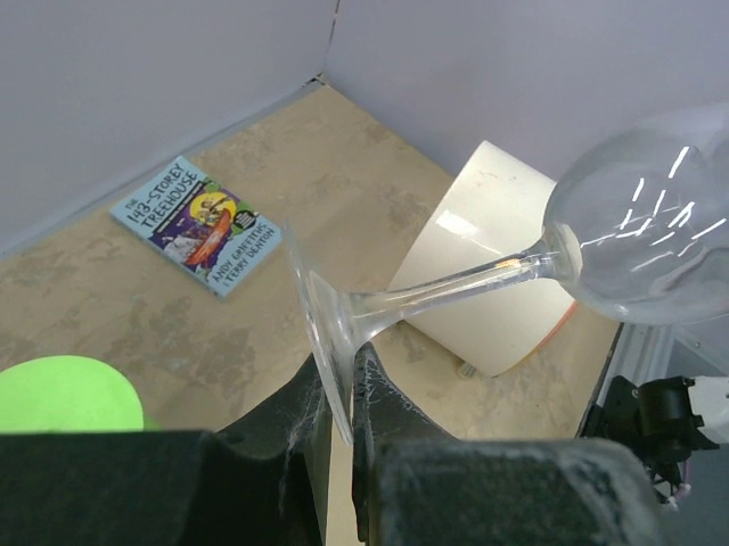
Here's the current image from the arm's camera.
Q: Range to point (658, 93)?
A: 60.0 centimetres.
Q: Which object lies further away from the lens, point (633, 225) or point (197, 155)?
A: Point (197, 155).
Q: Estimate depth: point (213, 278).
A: 57.1 centimetres.
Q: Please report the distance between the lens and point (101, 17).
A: 46.7 centimetres.
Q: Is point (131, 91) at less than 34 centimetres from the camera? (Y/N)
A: N.
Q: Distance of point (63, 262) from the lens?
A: 54.5 centimetres.
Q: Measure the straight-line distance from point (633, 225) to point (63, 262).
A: 61.9 centimetres.
